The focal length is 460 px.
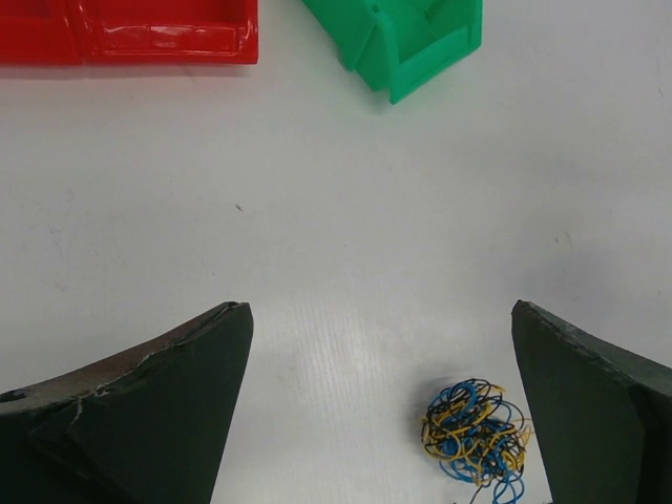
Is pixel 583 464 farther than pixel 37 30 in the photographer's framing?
No

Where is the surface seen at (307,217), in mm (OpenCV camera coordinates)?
(-22, -27, 373)

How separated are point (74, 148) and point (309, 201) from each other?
0.170 m

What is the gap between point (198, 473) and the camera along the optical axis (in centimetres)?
11.3

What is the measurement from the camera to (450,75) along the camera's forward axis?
1.441ft

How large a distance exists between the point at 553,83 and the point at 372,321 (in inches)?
13.16

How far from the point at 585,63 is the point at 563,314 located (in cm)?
29.5

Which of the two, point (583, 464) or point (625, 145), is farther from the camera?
point (625, 145)

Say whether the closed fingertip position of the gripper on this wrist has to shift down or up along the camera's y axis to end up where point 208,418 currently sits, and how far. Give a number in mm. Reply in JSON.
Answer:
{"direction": "down", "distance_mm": 22}

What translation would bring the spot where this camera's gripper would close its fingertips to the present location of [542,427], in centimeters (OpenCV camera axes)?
(4.0, 2.7, -3.3)

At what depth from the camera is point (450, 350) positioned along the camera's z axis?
0.378 meters

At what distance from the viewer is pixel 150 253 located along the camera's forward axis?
1.113 ft

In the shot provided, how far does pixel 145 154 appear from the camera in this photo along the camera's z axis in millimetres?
353

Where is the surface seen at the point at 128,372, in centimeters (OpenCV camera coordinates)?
(-3.9, 2.3, 9.1)

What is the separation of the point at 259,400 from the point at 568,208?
34.6cm

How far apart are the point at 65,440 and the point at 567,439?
9.8 cm

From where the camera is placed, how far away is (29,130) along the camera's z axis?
338 mm

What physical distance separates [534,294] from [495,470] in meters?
0.166

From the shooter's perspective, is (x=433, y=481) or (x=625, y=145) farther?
(x=625, y=145)

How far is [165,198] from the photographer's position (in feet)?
1.148

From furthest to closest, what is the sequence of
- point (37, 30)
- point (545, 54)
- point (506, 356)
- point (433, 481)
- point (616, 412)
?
point (545, 54) → point (506, 356) → point (433, 481) → point (37, 30) → point (616, 412)

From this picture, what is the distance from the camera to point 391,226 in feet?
1.278

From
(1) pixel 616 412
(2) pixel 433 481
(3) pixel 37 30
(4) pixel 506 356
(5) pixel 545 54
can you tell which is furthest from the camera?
(5) pixel 545 54

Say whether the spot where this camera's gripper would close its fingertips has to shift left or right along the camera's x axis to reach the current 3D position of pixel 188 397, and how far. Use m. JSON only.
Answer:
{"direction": "left", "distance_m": 0.048}

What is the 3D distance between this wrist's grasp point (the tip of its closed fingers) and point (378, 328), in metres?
0.224

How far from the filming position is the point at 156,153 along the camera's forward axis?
0.355 metres

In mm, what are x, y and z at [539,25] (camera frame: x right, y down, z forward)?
(227, -253, 486)
